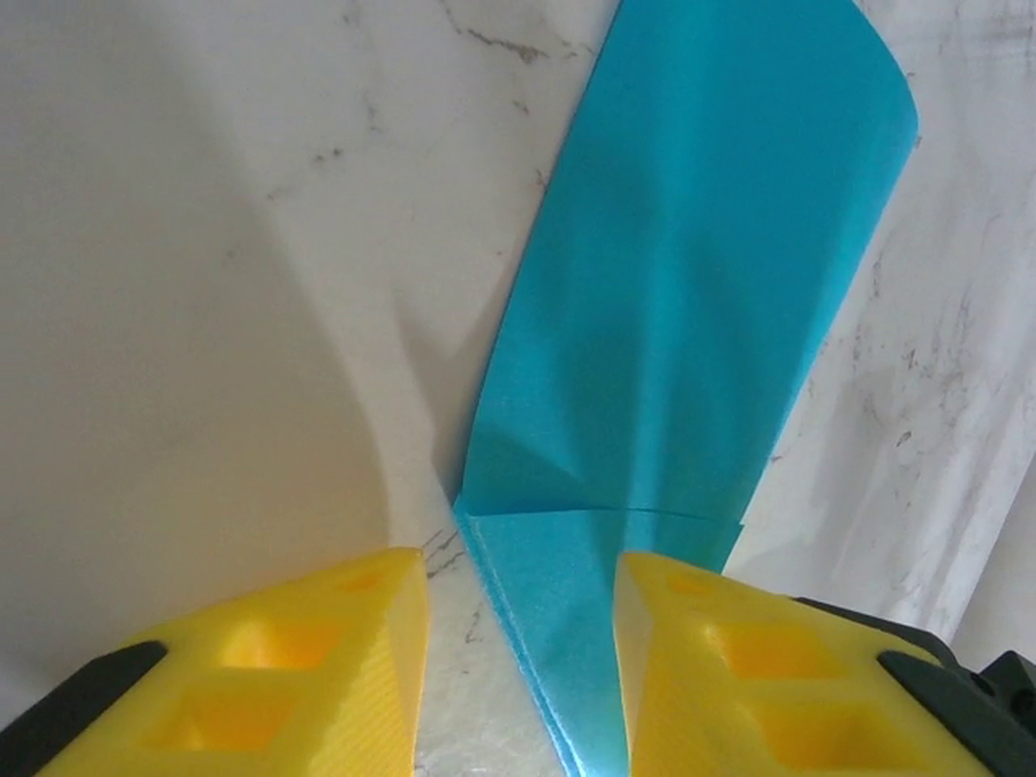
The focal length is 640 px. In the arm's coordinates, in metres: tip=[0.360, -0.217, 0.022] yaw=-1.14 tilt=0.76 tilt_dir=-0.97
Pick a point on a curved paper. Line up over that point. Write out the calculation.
Curved paper: at (742, 133)
Going straight down, the gripper lands at: (480, 552)
Error right in the image ≈ 0.061 m
Error up in the image ≈ 0.062 m
Image right, in the arm's axes = (cos(yaw), sin(yaw)) = (cos(-1.14), sin(-1.14)) = (0.418, -0.909)
Image up, in the arm's axes = (-sin(yaw), cos(yaw)) = (0.909, 0.418)
Move = error right × image right + error up × image up = 0.061 × (0.418, -0.909) + 0.062 × (0.909, 0.418) = (0.082, -0.030) m
New position = tip + move = (0.360, -0.217) + (0.082, -0.030) = (0.442, -0.247) m
Distance to move = √(0.082² + (-0.030)²) = 0.087 m
Lined up to begin with (within 0.02 m)? 0.087 ≥ 0.02, so no
